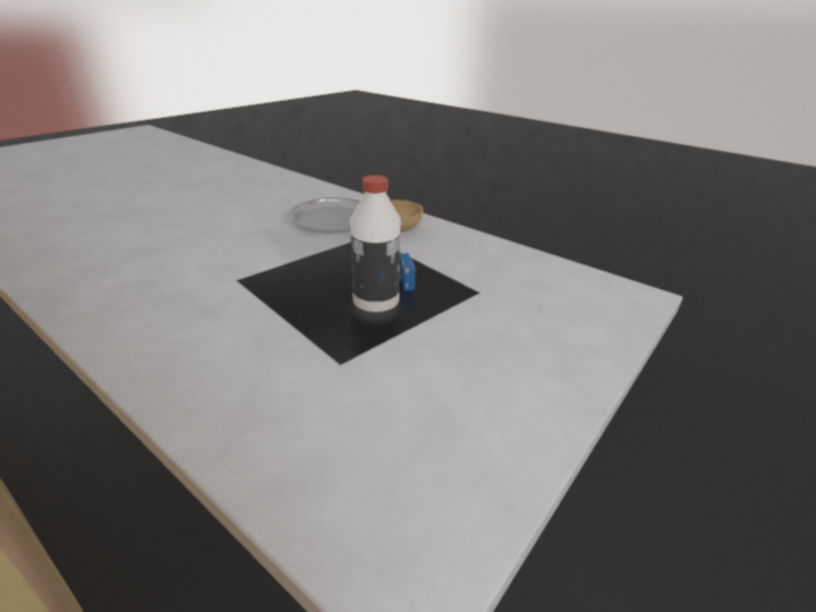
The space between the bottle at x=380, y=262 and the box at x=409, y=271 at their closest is 15 mm.
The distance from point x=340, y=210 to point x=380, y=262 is 380 mm.
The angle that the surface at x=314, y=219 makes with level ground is 0 deg.
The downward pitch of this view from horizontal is 32 deg.
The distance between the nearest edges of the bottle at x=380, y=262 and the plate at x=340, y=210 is 189 mm.
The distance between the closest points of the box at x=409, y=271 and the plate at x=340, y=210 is 166 mm.
